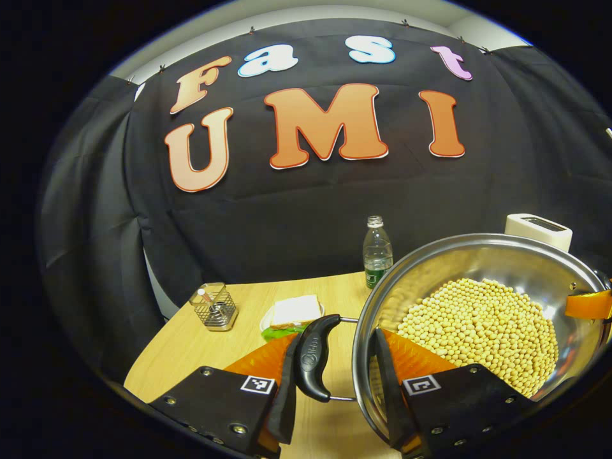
> In this picture, how far from the camera is point (318, 357) (cm)?
approximately 9.7 centimetres
> Is point (237, 185) less than 100 centimetres out from the lens? True or false?
true
> how far away is point (287, 330) from the camera in this shot
In cm, please.
approximately 34.1 centimetres
> Point (241, 359) — depth (cm)?
approximately 8.6 centimetres
